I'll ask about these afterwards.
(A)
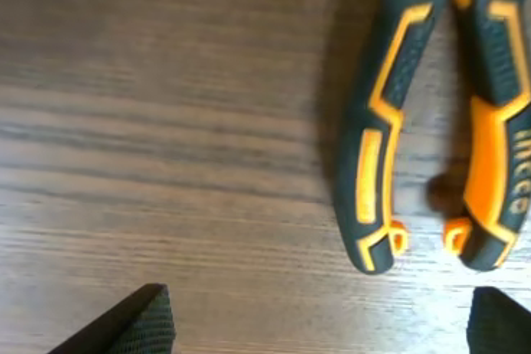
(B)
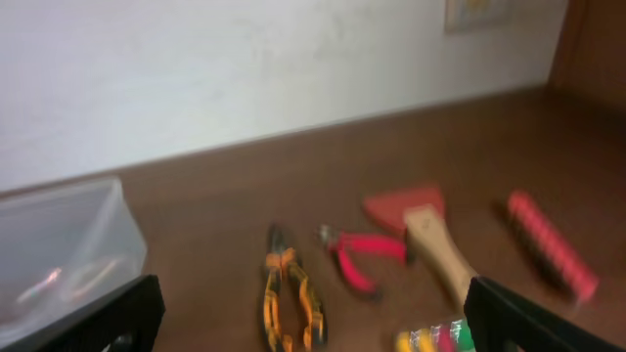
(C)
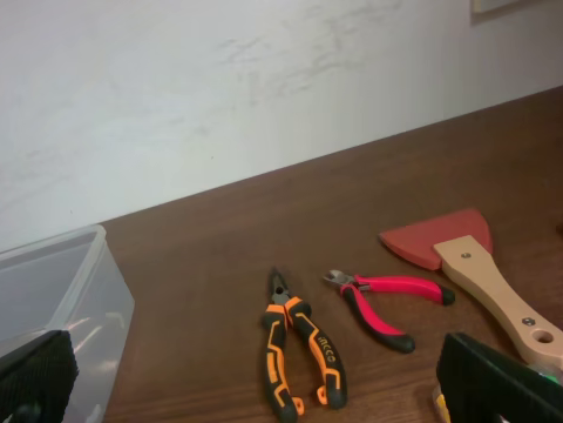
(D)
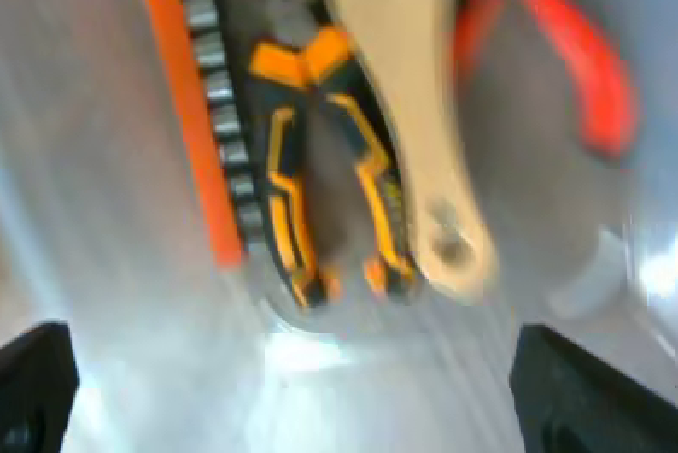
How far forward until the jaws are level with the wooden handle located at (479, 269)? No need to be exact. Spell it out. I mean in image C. eighteen centimetres
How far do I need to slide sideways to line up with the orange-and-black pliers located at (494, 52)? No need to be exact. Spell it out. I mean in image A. right five centimetres
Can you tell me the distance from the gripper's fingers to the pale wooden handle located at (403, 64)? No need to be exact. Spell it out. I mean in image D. eleven centimetres
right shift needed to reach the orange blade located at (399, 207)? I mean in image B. yes
